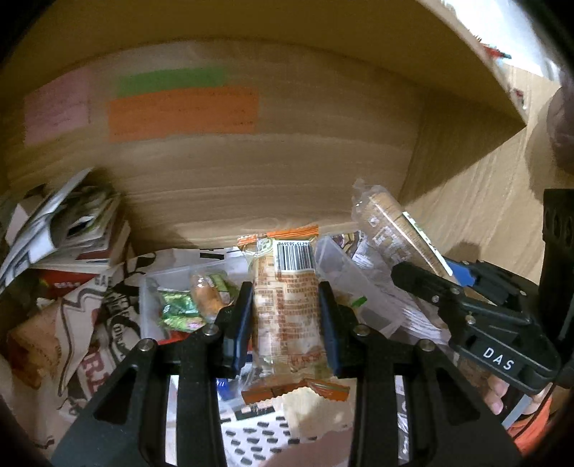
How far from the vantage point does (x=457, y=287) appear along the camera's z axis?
100 millimetres

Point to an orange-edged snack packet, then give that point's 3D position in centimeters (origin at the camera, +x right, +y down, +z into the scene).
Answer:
(285, 308), at (-0.1, 3.6, 10.0)

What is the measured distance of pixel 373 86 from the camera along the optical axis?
0.888 ft

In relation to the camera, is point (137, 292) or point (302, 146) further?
point (302, 146)

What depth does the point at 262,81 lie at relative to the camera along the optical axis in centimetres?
23.2

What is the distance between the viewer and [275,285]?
0.11 m

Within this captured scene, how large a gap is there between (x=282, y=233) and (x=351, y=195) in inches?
11.59

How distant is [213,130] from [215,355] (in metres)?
0.26

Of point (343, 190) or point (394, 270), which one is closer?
point (394, 270)

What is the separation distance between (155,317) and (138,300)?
9.3cm

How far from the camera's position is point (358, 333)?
0.07m

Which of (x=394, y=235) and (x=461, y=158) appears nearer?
(x=394, y=235)

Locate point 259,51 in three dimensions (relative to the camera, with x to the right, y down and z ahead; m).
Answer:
(-0.035, -0.224, 0.204)

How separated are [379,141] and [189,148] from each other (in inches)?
11.99

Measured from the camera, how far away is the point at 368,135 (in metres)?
0.33

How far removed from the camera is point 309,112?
27.7 centimetres

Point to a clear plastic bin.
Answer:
(333,259)

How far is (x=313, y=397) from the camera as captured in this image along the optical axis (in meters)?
0.16

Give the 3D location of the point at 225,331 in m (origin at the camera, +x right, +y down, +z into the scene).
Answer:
(-0.024, 0.038, 0.077)
